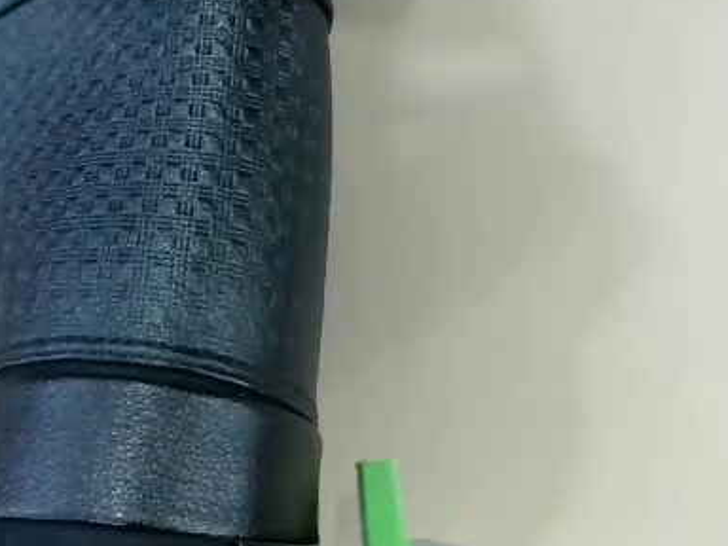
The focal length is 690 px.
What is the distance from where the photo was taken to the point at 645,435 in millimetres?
201

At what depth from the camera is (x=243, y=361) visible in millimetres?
106

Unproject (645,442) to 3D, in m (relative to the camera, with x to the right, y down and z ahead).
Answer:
(0.090, 0.052, 0.202)

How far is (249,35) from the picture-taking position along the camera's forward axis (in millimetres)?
114

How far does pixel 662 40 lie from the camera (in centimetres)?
16.6

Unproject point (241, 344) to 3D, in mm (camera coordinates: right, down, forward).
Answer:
(-19, 11, 107)

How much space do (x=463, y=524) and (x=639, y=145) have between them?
0.124 meters

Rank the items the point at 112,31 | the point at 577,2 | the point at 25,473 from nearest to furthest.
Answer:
1. the point at 25,473
2. the point at 112,31
3. the point at 577,2

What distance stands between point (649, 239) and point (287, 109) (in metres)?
0.114

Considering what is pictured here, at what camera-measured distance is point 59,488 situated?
90 mm

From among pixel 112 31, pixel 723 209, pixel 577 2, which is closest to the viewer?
pixel 112 31

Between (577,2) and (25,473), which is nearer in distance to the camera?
(25,473)

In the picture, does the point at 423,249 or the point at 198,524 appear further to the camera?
the point at 423,249

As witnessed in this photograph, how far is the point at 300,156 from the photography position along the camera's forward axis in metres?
0.120

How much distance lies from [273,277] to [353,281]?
0.216 ft

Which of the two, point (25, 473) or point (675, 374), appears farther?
point (675, 374)

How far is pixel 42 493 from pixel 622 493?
0.182m

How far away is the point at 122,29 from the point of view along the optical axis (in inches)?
4.36

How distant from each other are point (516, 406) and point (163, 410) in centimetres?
12.3

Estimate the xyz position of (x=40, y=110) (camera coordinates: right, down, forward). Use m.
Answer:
(-0.056, -0.029, 0.110)

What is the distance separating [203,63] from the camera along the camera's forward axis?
11.1 cm

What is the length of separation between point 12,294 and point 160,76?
4.4 centimetres

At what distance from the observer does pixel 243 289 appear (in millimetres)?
109
